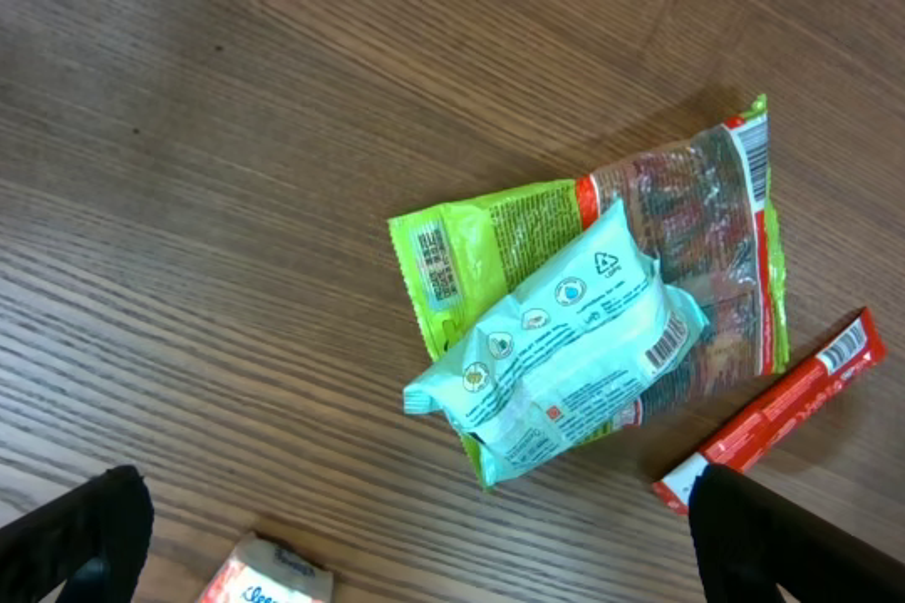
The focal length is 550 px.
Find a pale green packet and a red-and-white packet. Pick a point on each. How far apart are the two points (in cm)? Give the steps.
Pale green packet: pixel (562, 354), depth: about 23.0 cm
Red-and-white packet: pixel (766, 419), depth: about 29.0 cm
Offset in the image plane: about 13.2 cm
Depth offset = 29.0 - 23.0 = 6.0 cm
Distance = sqrt(offset in the image plane^2 + depth offset^2) = sqrt(13.2^2 + 6.0^2) = 14.5 cm
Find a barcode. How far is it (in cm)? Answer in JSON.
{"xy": [848, 344], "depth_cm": 29.4}
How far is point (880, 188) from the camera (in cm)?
27.9
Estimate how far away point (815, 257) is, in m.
0.28
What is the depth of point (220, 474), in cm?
25.7
